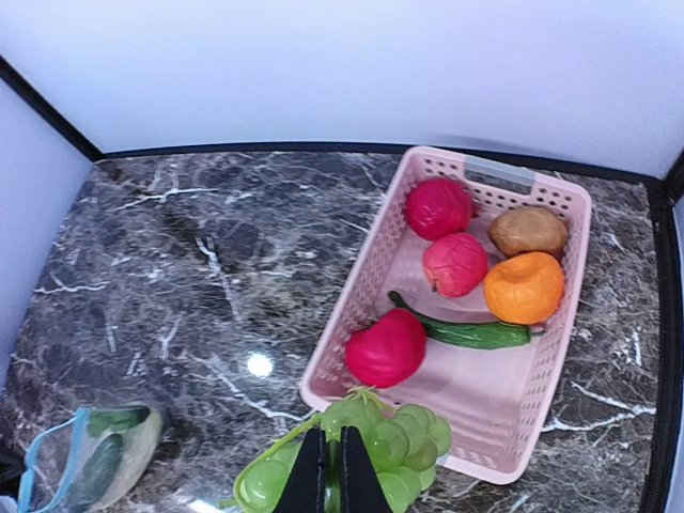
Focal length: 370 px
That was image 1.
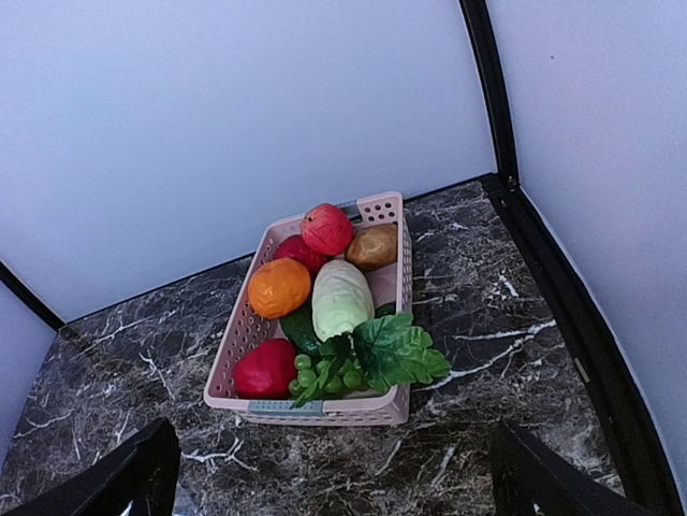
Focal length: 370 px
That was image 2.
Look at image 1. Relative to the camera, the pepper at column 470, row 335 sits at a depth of 34cm.
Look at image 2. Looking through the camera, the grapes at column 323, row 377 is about 29cm away.
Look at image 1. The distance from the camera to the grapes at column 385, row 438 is 10cm.
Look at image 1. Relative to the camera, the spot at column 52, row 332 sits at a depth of 56cm.
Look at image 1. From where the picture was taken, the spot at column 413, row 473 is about 10cm away.
